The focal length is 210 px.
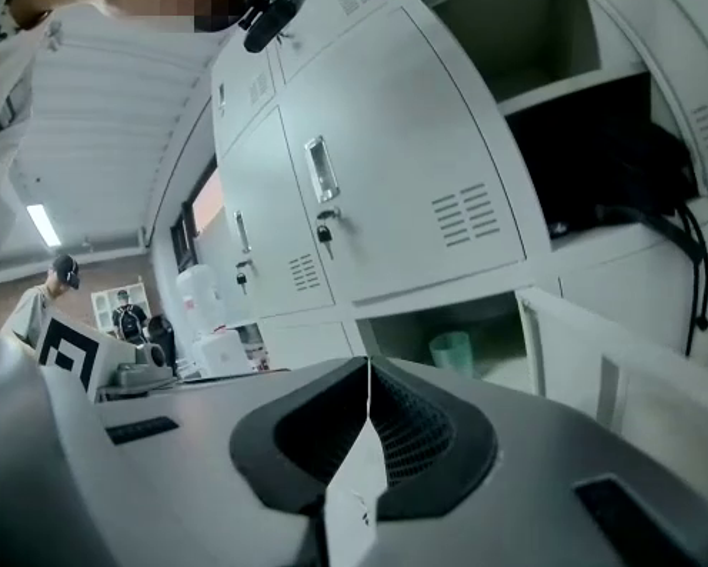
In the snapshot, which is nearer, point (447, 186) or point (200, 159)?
point (447, 186)

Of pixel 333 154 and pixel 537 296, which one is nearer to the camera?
pixel 537 296

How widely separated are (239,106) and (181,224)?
3.47 metres

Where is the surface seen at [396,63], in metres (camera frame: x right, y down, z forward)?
(0.055, -0.303, 0.206)

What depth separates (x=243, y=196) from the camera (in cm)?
45.8

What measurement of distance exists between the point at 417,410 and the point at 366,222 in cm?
25.8

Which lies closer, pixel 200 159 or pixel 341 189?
pixel 341 189

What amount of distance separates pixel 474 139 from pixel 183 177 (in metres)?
3.03

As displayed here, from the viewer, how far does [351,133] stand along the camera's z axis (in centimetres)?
27.3

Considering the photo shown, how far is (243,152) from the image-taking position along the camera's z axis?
16.84 inches

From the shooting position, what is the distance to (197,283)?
50.95 inches

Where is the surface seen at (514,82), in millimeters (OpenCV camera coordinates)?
(450, -551, 354)

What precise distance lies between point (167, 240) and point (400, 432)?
13.805 ft

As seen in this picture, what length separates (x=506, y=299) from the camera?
551 millimetres

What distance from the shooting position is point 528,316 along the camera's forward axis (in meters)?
0.21

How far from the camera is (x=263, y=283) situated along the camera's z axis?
485mm

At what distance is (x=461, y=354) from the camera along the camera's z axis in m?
0.37

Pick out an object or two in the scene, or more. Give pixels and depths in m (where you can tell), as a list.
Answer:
- dark bag [608,187]
- locker bank [396,172]: 0.255 m
- cup [450,352]: 0.372 m
- open locker door [638,379]
